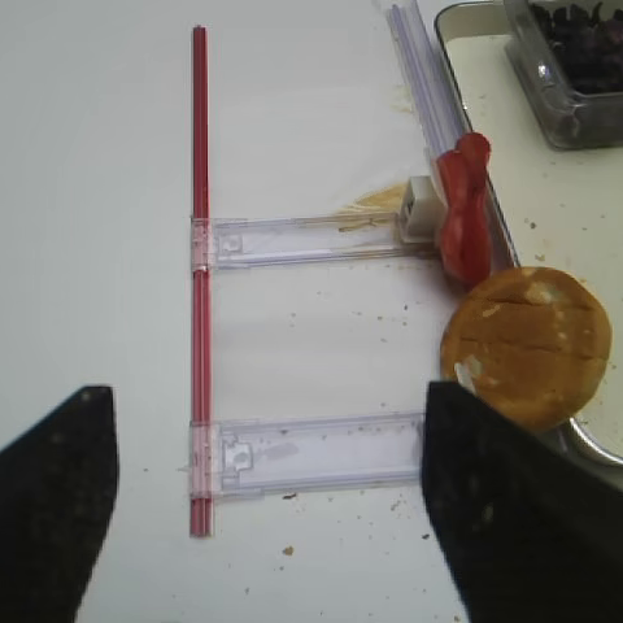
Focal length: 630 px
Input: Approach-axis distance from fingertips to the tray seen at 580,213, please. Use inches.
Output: 11.5
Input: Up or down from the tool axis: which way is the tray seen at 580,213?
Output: down
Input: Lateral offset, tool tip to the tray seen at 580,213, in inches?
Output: 8.0 right
